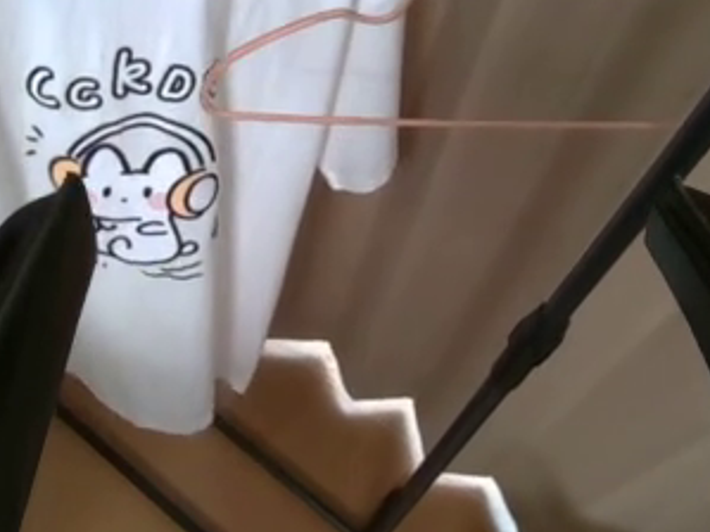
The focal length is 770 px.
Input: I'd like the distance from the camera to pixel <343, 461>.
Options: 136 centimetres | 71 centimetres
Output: 136 centimetres
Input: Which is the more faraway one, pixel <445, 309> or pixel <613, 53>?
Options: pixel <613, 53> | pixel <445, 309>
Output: pixel <445, 309>
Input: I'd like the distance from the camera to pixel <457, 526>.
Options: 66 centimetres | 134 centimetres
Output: 134 centimetres
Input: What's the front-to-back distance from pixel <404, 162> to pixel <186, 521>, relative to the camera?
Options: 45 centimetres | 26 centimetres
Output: 26 centimetres
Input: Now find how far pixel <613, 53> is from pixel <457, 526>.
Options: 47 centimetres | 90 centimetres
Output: 90 centimetres
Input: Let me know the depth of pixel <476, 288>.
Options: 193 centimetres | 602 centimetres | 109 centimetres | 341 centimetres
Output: 109 centimetres
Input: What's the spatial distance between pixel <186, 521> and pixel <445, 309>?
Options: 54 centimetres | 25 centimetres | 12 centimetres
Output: 54 centimetres
